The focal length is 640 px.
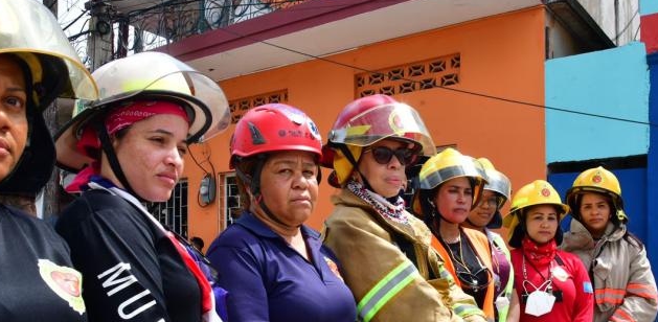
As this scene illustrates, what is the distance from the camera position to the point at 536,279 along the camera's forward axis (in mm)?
3825

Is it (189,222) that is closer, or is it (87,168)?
(87,168)

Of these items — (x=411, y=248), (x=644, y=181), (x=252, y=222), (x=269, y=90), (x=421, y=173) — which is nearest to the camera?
(x=252, y=222)

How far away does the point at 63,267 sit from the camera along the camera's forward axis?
1.46m

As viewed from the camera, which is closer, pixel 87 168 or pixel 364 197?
pixel 87 168

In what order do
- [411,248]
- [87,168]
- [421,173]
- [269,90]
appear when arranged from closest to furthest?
[87,168] → [411,248] → [421,173] → [269,90]

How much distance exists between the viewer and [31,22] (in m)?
1.46

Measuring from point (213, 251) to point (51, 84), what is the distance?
0.82 meters

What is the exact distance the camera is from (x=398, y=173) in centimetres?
289

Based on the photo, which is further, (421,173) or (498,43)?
(498,43)

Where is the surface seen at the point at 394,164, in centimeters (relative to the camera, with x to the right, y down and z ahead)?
(29, 2, 290)

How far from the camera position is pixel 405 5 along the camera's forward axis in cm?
900

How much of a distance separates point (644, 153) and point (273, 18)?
5691 mm

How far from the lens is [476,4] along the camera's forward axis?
346 inches

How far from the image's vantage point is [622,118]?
8.00 meters

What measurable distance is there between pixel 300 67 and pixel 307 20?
52.6 inches

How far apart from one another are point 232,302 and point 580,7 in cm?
848

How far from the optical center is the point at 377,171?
9.44ft

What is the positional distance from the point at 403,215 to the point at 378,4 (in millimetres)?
6671

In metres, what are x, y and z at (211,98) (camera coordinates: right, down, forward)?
(-0.42, -0.22, 2.29)

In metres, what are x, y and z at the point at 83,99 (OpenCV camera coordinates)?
(-0.71, -0.18, 1.82)

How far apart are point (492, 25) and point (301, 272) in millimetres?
7599

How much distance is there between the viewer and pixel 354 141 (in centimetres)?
289
